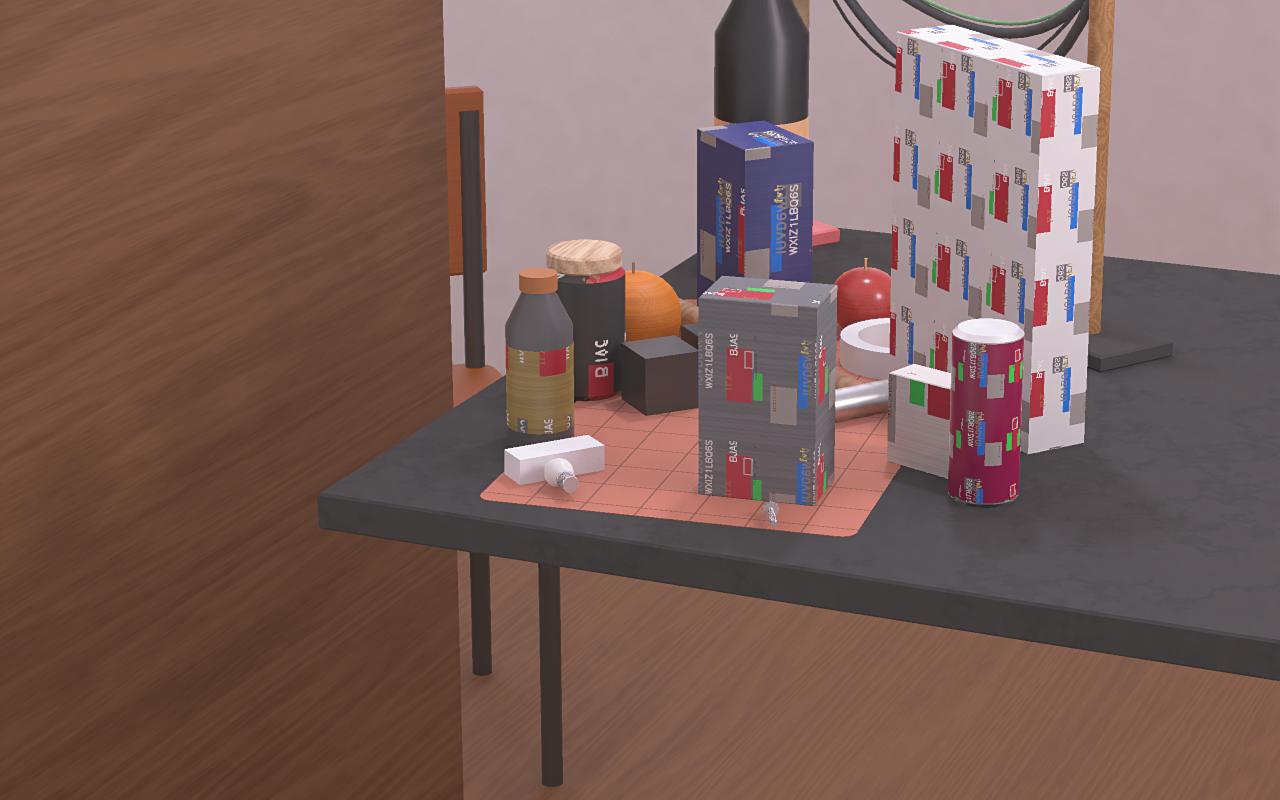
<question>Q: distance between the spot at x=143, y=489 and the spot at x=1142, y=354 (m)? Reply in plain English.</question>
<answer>I'd say 0.90 metres.</answer>
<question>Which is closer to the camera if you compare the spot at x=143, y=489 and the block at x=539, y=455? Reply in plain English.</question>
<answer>The block at x=539, y=455 is nearer.</answer>
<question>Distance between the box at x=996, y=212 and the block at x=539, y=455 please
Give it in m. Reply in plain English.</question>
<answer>About 0.40 metres.</answer>
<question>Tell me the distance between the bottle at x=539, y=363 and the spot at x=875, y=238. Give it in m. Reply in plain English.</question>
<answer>About 0.71 metres, straight-line.</answer>
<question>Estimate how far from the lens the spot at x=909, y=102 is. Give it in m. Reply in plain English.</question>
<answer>2.40 metres, roughly.</answer>
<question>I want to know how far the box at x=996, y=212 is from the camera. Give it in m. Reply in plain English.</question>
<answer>Around 2.32 metres.</answer>
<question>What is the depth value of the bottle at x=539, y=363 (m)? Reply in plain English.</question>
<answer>Somewhere near 2.33 metres.</answer>
